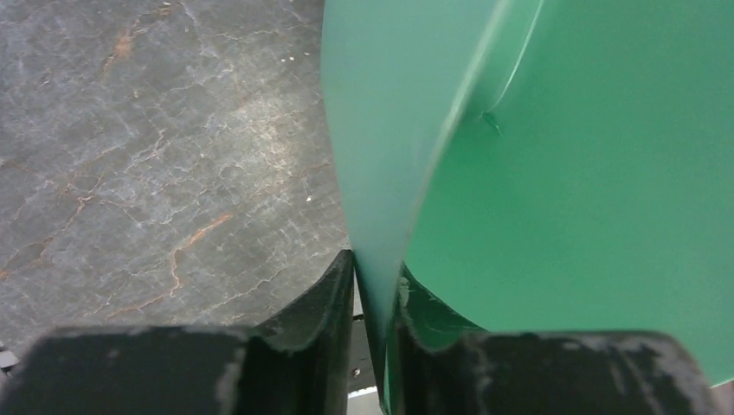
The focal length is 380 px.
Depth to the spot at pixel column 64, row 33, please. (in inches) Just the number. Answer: 11.5
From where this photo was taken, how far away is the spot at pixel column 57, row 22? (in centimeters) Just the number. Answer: 28.9
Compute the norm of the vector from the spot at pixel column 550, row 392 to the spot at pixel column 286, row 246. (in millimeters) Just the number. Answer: 384
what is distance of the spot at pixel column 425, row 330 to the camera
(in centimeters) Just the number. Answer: 7.2
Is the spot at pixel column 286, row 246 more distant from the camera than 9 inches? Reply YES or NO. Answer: YES
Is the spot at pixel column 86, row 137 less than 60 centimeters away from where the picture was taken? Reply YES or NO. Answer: YES
